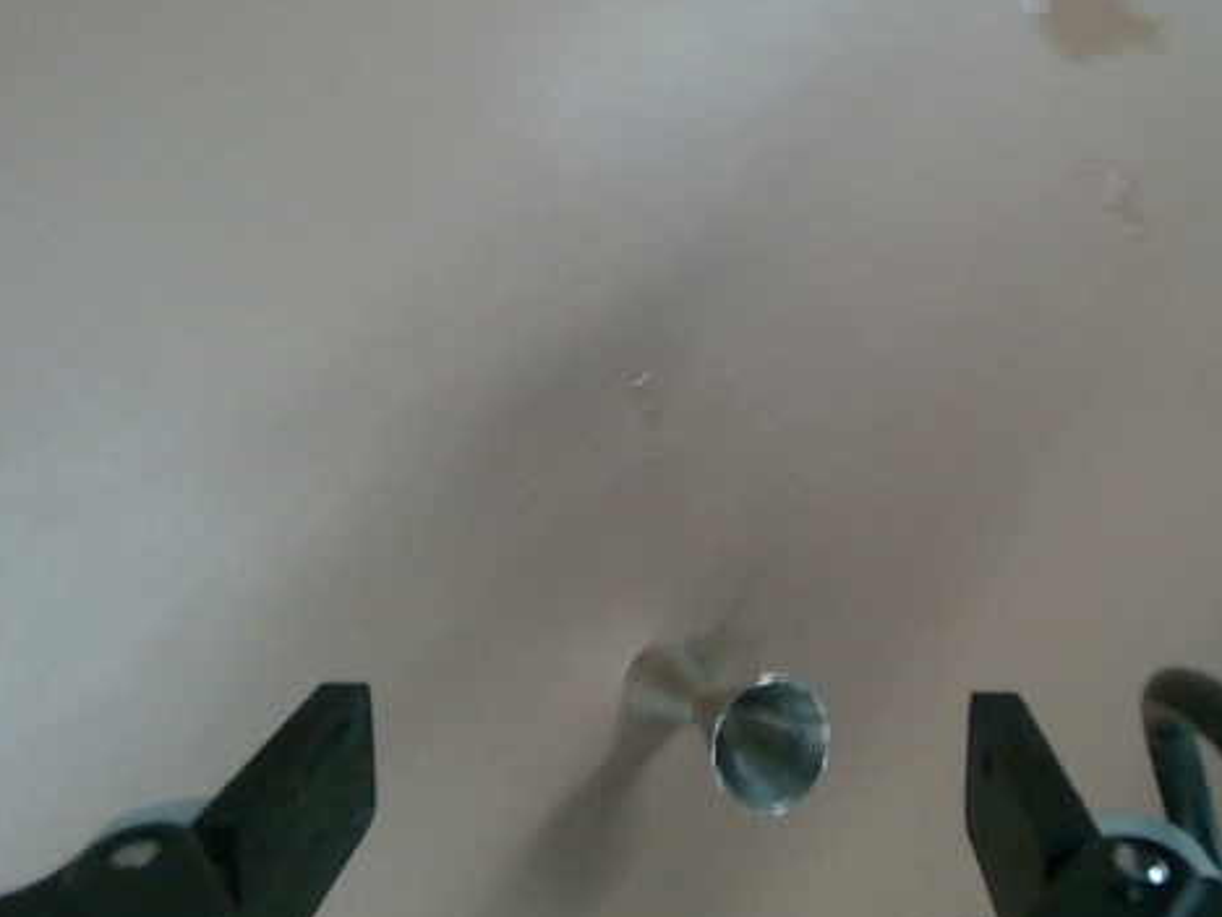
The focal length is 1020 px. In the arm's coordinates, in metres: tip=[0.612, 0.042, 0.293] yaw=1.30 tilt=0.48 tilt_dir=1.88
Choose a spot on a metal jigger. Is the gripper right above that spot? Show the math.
Metal jigger: pixel (768, 745)
Spot straight below the gripper: (435, 611)
Error right in the image ≈ 0.113 m
Error up in the image ≈ -0.049 m
Image right, in the arm's axes = (cos(yaw), sin(yaw)) = (cos(1.30), sin(1.30)) = (0.267, 0.964)
Image up, in the arm's axes = (-sin(yaw), cos(yaw)) = (-0.964, 0.267)
Move = error right · image right + error up · image up = 0.113 · (0.267, 0.964) + (-0.049) · (-0.964, 0.267) = (0.077, 0.096) m
New position = tip + move = (0.612, 0.042) + (0.077, 0.096) = (0.689, 0.138) m
Length of the move = √(0.077² + 0.096²) = 0.123 m
Lined up (within 0.02 m)? 0.123 ≥ 0.02, so no
